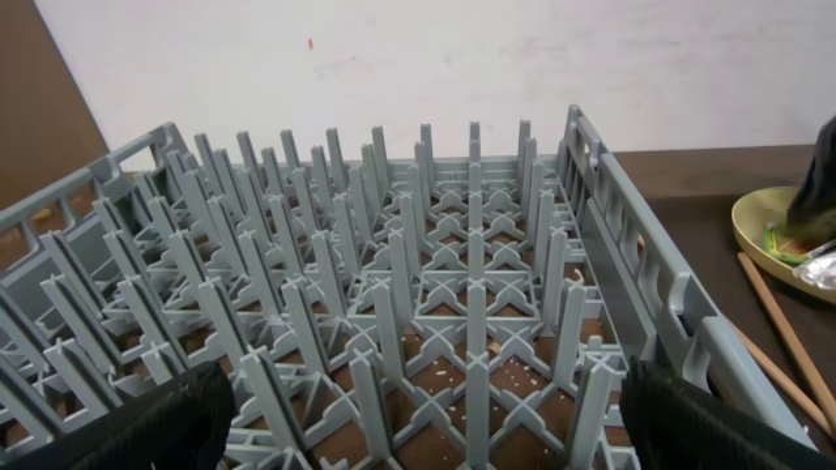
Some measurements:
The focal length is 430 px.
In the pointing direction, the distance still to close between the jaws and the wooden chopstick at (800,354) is 0.14 m.
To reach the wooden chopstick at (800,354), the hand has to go right.
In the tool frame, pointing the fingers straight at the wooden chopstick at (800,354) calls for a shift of 0.25 m to the right and 0.12 m down.
